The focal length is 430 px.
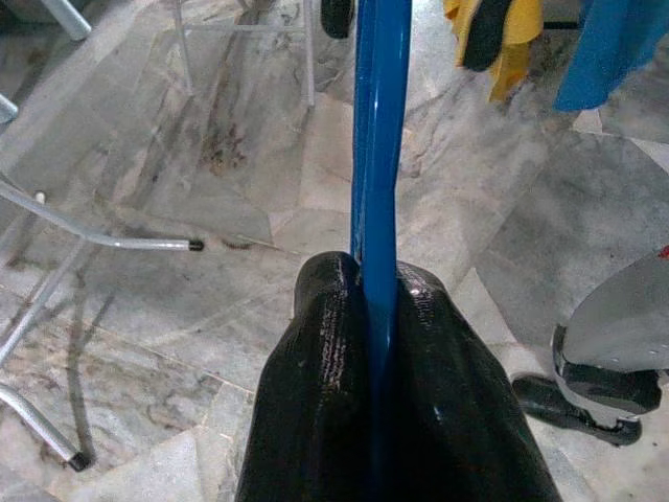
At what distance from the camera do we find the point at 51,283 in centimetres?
93.5

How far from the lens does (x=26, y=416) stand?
808 millimetres

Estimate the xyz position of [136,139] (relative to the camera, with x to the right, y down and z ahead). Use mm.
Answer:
(-592, -323, 1246)

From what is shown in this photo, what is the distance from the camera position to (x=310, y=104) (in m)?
1.181

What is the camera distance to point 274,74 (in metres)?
1.272

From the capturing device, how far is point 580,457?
2.189ft

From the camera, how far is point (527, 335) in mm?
784

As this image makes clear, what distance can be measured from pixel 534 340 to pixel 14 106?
173.2 cm

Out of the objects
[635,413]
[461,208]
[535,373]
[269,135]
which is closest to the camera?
[635,413]

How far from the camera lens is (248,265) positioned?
3.165 feet

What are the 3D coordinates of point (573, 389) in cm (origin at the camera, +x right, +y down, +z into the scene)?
(24.4, 14.5, 43.1)

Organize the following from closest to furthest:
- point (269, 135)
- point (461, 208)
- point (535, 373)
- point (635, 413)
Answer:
point (635, 413) → point (535, 373) → point (461, 208) → point (269, 135)

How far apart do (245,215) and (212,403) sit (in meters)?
0.435

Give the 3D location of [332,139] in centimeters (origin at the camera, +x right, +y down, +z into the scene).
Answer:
(-0.9, -28.5, 110.2)

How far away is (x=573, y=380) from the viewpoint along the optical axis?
0.415 m

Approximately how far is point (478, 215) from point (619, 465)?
20.21 inches

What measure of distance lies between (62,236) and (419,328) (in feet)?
4.185

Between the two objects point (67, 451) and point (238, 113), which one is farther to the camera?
point (238, 113)

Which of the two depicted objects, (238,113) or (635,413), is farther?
(238,113)

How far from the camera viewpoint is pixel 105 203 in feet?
3.745

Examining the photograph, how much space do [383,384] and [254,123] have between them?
47.32 inches

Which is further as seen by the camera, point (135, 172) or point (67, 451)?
point (135, 172)

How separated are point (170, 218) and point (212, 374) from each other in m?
0.432
